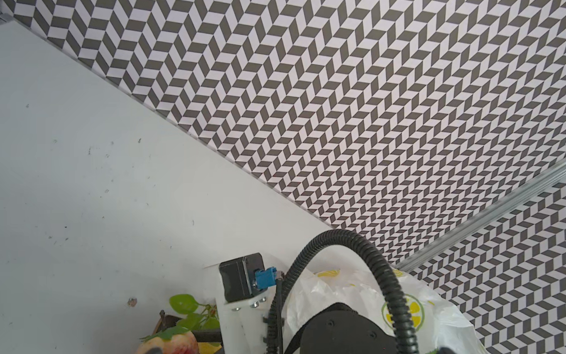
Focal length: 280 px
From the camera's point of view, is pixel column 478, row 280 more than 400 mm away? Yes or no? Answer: Yes
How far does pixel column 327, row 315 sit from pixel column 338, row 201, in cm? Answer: They're about 63.0 cm apart.
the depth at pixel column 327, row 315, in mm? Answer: Roughly 164 mm from the viewpoint.
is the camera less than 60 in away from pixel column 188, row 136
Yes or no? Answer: Yes
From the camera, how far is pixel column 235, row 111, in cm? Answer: That's 61.9 cm.
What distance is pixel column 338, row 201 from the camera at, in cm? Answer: About 77.9 cm from the camera.
